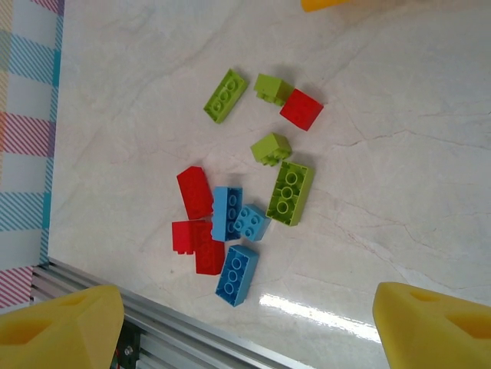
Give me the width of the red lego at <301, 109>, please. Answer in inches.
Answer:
Around 1.4 in, I'd say.
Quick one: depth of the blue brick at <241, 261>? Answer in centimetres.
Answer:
Roughly 34.6 cm.
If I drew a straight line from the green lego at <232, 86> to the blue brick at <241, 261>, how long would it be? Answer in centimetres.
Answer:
My estimate is 21.6 cm.
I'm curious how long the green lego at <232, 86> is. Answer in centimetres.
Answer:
Best guess, 6.4 cm.
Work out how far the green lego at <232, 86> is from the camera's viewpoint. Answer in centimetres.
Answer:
It's roughly 38.2 cm from the lens.
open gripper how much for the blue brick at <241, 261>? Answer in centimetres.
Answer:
Best guess: 3.7 cm.
